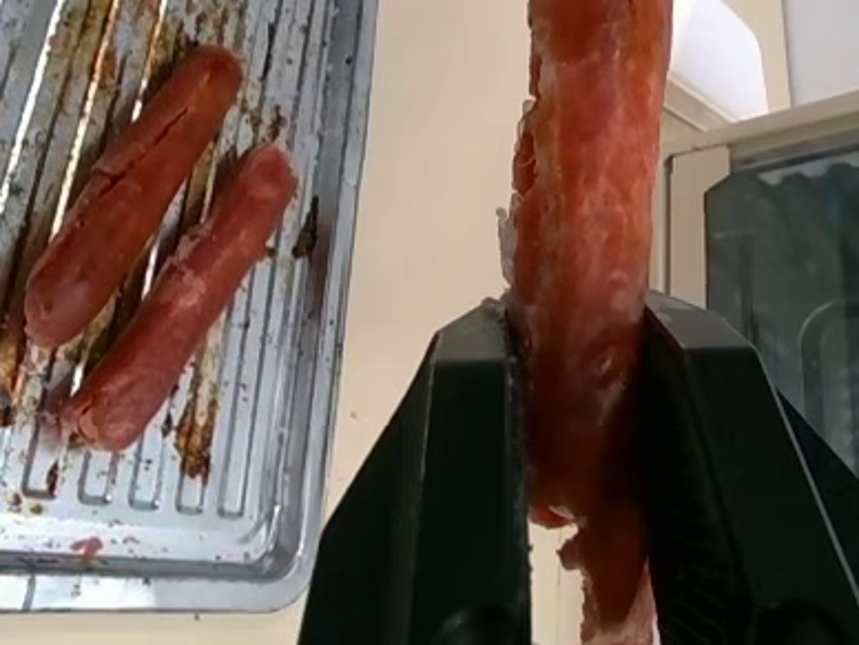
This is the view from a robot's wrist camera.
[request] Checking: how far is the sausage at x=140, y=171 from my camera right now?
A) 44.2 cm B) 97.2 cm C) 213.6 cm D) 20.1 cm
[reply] D
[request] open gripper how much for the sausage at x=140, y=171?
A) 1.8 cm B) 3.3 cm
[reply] A
